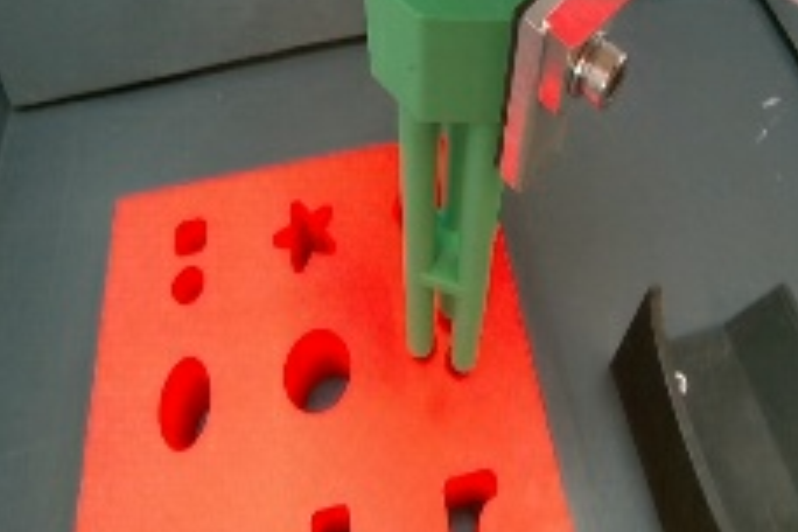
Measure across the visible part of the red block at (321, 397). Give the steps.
Real size ≈ 23.3 cm
Opposite edges: (92, 397), (540, 397)
Apparent size = 540 − 92 = 448 px
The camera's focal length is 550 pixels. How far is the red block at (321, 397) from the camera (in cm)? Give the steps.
Distance from the camera = focal length × real size ÷ apparent size = 550 × 23.3 ÷ 448 = 28.6 cm
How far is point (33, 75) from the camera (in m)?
0.428
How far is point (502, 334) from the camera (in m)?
0.298
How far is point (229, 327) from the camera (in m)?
0.301
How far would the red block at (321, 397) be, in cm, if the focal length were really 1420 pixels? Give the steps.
Distance from the camera = focal length × real size ÷ apparent size = 1420 × 23.3 ÷ 448 = 73.9 cm
